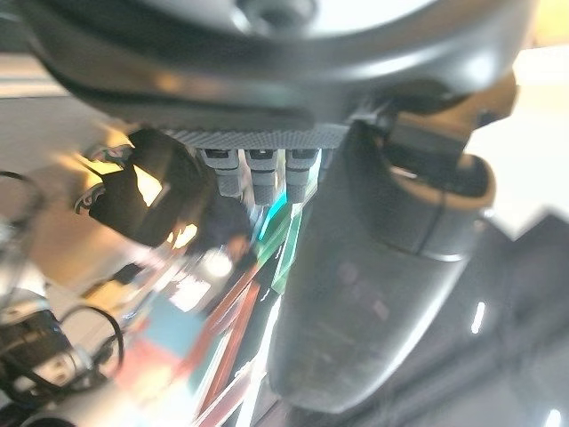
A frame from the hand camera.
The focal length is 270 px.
Q1. Need to know how much deeper the spot at pixel [108, 407] is than the spot at pixel [353, 305]. I need it in metres. Just the number.
A1. 0.224

Q2. Please determine whether the spot at pixel [284, 15] is closer to the camera than the spot at pixel [348, 360].
A2. Yes.

Q3. What's the z-distance of the spot at pixel [14, 381] from the camera? I need it in metres. Just the number.
A3. 0.274

Q4. From the camera, how far is the spot at pixel [359, 302]? I need it in metres. Just the number.
A4. 0.060

Q5. Can you measure the spot at pixel [14, 381] to the spot at pixel [359, 302]? I need it in metres. Just the number.
A5. 0.402

Q6. Less than 0.03 meters between the lens and the spot at pixel [428, 154]?
A6. No.

